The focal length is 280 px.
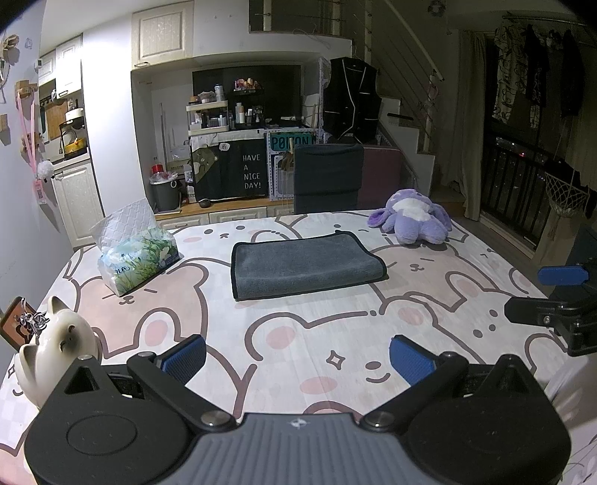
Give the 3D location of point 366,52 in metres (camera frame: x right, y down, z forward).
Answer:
(0.547, -1.748, 1.652)

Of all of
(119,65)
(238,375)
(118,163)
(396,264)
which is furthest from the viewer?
(118,163)

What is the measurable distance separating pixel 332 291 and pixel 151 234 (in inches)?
15.75

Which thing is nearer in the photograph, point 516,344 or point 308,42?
point 516,344

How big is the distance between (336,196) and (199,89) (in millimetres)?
1652

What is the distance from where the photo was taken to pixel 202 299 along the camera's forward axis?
497mm

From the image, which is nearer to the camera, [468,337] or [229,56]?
[468,337]

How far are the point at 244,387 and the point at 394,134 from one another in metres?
2.396

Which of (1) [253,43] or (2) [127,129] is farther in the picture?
(2) [127,129]

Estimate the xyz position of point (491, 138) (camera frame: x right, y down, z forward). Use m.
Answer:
(2.108, -1.446, 2.213)

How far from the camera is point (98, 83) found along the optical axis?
51.85 inches

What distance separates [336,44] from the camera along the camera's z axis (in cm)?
156.7

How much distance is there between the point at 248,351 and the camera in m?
0.400

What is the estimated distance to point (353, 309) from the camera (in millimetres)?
479

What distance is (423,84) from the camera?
1.881 meters

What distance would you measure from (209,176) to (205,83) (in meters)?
0.882

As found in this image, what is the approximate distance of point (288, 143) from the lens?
6.643 feet

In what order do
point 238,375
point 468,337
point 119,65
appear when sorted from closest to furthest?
point 238,375
point 468,337
point 119,65

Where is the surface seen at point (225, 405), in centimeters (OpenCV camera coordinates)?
(-9.3, 17.2, 32.4)

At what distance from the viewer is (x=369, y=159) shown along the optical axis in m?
1.951

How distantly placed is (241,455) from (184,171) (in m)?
2.583

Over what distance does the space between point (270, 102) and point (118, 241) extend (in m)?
2.207

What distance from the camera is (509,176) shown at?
2187mm
